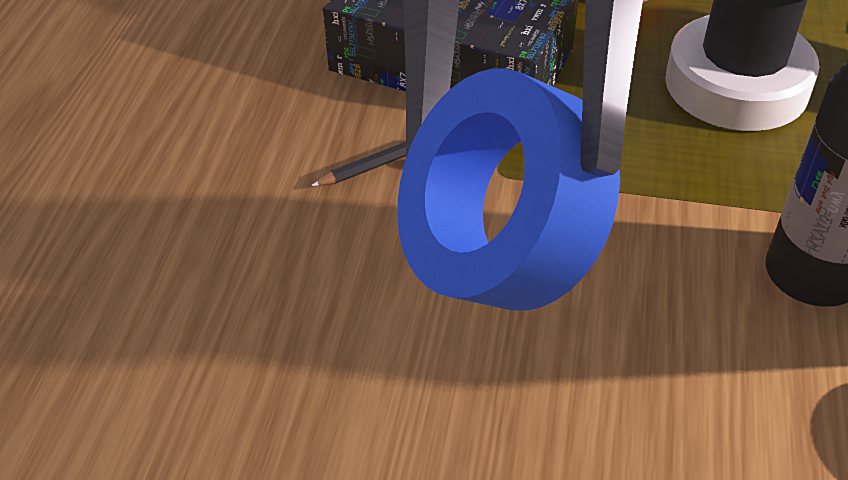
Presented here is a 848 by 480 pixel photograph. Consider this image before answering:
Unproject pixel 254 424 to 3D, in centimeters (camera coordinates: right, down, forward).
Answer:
(-9.5, 10.3, 55.8)

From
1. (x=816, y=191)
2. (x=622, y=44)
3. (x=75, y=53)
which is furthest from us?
(x=75, y=53)

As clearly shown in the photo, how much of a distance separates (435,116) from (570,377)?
36.7cm

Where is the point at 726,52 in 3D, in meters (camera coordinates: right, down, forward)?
(0.212, -0.132, 0.702)

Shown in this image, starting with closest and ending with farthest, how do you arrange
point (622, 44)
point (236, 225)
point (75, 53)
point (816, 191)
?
1. point (622, 44)
2. point (816, 191)
3. point (236, 225)
4. point (75, 53)

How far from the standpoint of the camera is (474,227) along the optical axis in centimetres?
24.2

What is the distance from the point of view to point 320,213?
2.195ft

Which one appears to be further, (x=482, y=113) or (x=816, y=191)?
(x=816, y=191)

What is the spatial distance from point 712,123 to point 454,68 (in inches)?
7.47

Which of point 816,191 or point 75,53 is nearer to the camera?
point 816,191

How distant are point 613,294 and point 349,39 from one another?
27.9 cm

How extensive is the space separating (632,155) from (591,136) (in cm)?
51.2

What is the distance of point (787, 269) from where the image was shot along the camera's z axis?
0.607 meters

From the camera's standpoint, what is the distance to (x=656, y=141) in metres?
0.713

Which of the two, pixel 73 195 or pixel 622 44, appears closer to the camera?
pixel 622 44

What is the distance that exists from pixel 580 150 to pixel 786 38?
0.539m

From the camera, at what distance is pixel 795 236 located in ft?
1.932

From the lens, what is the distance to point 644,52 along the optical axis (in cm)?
78.4

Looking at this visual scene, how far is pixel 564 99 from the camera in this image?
216 millimetres

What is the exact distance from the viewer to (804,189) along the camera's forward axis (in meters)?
0.568

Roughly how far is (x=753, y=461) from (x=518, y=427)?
12.7 centimetres

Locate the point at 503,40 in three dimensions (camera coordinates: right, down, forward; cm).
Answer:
(5.6, -14.0, 70.0)

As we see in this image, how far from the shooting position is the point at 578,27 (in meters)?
0.807
